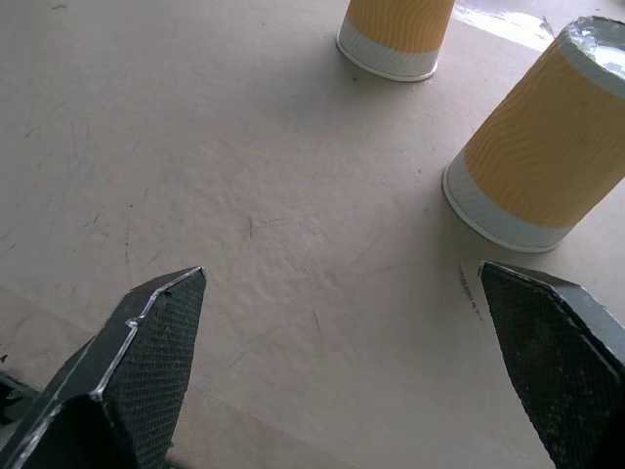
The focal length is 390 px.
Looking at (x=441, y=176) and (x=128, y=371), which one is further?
(x=441, y=176)

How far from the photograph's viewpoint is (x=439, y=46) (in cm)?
25.3

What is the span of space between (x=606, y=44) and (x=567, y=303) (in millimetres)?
131

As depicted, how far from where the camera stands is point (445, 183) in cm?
19.8

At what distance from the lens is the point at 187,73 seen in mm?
212

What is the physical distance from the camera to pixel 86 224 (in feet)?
0.502

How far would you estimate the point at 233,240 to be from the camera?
15.7 centimetres

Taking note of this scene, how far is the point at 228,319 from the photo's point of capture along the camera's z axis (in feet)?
0.453

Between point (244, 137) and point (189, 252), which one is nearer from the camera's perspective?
point (189, 252)

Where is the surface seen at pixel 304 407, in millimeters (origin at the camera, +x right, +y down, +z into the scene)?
(-2, 56, 125)

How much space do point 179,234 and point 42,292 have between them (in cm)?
5.1

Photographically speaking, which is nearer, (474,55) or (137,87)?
(137,87)

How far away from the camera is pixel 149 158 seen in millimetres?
176

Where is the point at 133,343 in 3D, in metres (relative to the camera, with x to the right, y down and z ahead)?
(-0.030, 0.018, 0.065)

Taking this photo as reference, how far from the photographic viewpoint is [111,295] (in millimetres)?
138

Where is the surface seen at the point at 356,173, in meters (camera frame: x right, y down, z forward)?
(0.024, -0.030, 0.190)

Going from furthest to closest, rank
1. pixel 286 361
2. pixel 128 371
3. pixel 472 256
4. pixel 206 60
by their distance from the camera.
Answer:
pixel 206 60 → pixel 472 256 → pixel 286 361 → pixel 128 371

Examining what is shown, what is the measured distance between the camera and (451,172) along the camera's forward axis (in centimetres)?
19.6

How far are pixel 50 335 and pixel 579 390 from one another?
5.80 inches

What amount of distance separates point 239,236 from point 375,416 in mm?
84

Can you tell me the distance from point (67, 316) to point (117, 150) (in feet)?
0.266

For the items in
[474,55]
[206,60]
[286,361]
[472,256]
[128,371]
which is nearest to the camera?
[128,371]

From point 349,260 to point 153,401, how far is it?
0.103 meters
